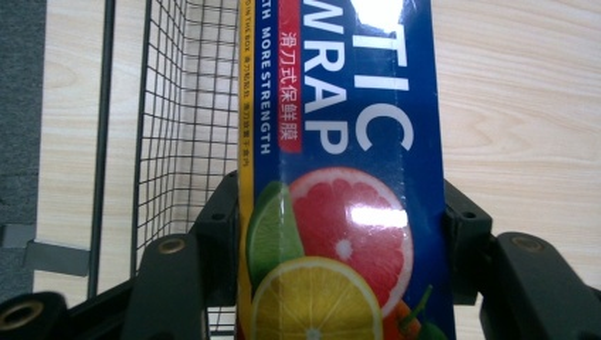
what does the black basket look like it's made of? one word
metal

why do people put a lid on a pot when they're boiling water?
it keeps the heat in so the water boils faster.

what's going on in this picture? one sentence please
a black gripper is holding a blue box of plastic wrap with fruit pictures on it, above a wooden surface with a black wire basket.

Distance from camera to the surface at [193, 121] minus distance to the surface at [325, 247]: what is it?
171 mm

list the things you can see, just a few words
plastic wrap box, wire basket, gripper, wooden tabletop

